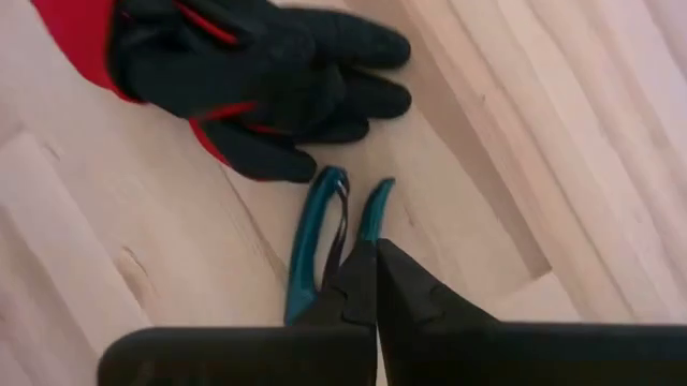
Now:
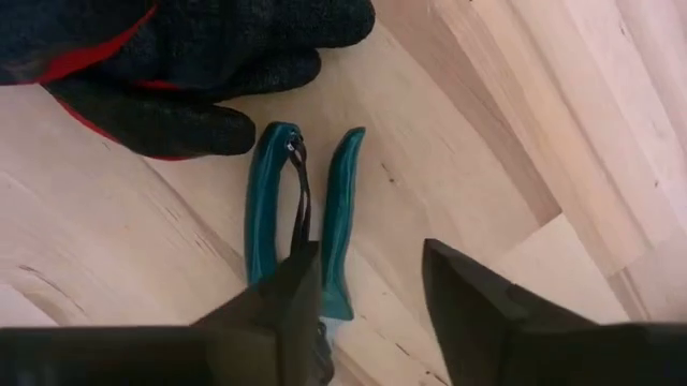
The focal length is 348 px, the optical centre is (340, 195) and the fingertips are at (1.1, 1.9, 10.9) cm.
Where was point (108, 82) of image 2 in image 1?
[233, 123]
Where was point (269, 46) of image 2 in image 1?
[337, 113]
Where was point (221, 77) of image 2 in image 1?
[304, 129]
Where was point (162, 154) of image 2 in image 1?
[253, 175]
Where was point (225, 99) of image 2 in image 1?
[301, 143]
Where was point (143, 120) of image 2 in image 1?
[248, 150]
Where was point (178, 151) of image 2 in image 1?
[264, 174]
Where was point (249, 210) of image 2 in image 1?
[299, 230]
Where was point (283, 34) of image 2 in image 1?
[349, 107]
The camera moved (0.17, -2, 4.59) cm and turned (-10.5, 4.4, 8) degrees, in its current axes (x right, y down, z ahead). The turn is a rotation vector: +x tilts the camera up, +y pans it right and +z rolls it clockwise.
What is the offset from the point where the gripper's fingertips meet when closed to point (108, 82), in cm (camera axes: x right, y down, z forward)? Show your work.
Same point in image 1: (233, 123)
Lens distortion: small
With the camera's turn undone = (233, 123) rotated by (10.5, -4.4, -8) degrees = (182, 69)
Shift in x = 182 - 108 = 74 px
Pixels from centre = 182 - 340 = -158 px
Depth = (focal length · move right - pixels from centre · move ahead) / shift = (348 · 0.17 - (-158) · 4.59) / 74 = (59.16 - (-725.22)) / 74 = 784.38 / 74 = 10.6 cm
Right of the camera = (x - centre x) · depth / focal length = (108 - 340) · 10.6 / 348 = -7.1 cm
Down from the camera = (y - centre y) · depth / focal length = (82 - 195) · 10.6 / 348 = -3.4 cm
From the fingertips = (right, down, depth) - fingertips = (-7.1, -3.4, 10.6) - (1.1, 1.9, 10.9) = (-8.2, -5.3, -0.3) cm
Between the fingers? no
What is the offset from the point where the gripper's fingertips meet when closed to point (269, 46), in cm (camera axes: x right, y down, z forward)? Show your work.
Same point in image 1: (337, 113)
Lens distortion: small
With the camera's turn undone = (337, 113) rotated by (10.5, -4.4, -8) degrees = (292, 45)
Shift in x = 292 - 269 = 23 px
Pixels from centre = 292 - 340 = -48 px
Depth = (focal length · move right - pixels from centre · move ahead) / shift = (348 · 0.17 - (-48) · 4.59) / 23 = (59.16 - (-220.32)) / 23 = 279.48 / 23 = 12.2 cm
Right of the camera = (x - centre x) · depth / focal length = (269 - 340) · 12.2 / 348 = -2.5 cm
Down from the camera = (y - centre y) · depth / focal length = (46 - 195) · 12.2 / 348 = -5.2 cm
From the fingertips = (right, down, depth) - fingertips = (-2.5, -5.2, 12.2) - (1.1, 1.9, 10.9) = (-3.6, -7.1, 1.3) cm
Between the fingers? no
